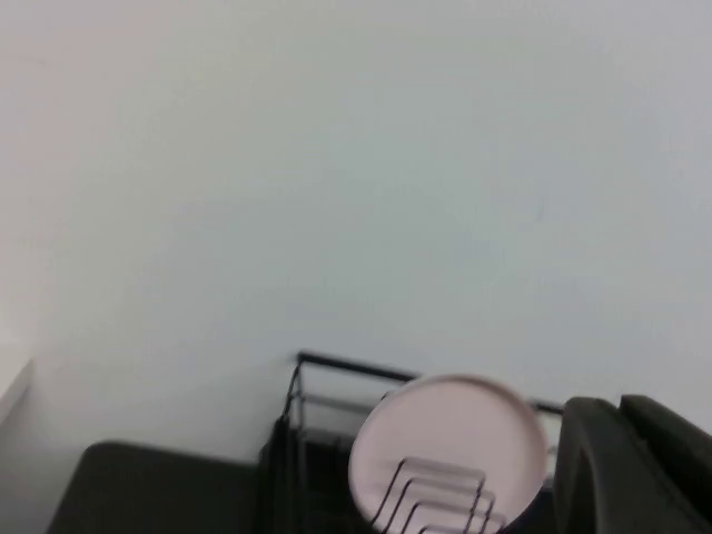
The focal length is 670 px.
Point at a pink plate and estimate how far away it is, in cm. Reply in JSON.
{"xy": [468, 436], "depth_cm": 65.6}
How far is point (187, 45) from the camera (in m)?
0.551
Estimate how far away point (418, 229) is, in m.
0.628
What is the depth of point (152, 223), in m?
0.615
